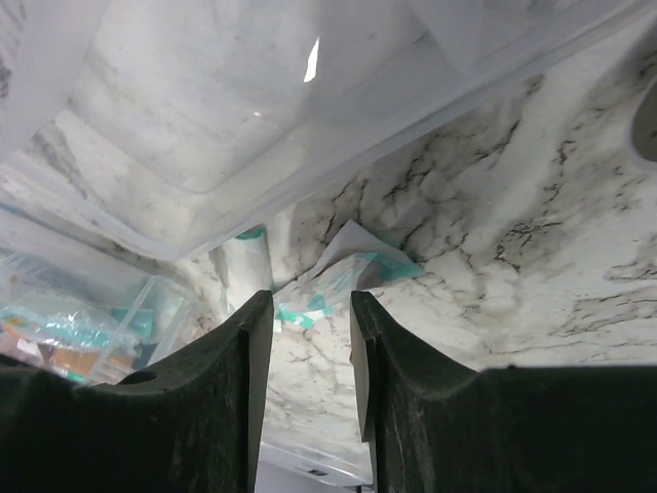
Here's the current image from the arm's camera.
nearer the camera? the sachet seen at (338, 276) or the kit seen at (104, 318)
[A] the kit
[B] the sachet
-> B
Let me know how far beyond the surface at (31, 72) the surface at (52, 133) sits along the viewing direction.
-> 2.2 cm
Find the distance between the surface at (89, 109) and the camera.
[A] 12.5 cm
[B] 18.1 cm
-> A
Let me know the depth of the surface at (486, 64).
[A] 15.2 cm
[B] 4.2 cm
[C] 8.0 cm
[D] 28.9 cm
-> C
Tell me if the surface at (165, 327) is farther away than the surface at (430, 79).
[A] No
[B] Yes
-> B
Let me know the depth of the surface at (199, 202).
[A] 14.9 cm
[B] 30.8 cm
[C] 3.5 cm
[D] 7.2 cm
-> A
